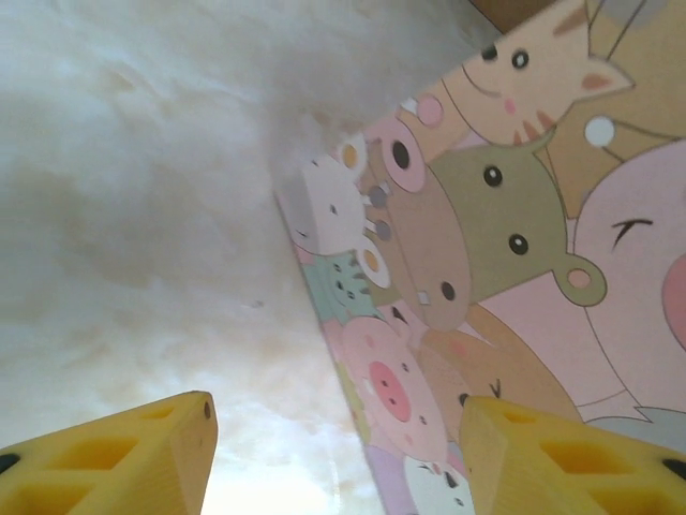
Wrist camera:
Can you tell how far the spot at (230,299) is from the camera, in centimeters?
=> Its depth is about 18.7 centimeters.
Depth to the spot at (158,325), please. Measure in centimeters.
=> It's about 17.0 centimeters away.
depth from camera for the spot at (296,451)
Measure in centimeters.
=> That's 19.4 centimeters.
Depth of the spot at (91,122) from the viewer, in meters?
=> 0.166 meters, roughly.
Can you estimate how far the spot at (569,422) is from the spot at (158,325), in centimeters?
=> The distance is about 14.8 centimeters.
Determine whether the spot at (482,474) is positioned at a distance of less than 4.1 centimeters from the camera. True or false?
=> false
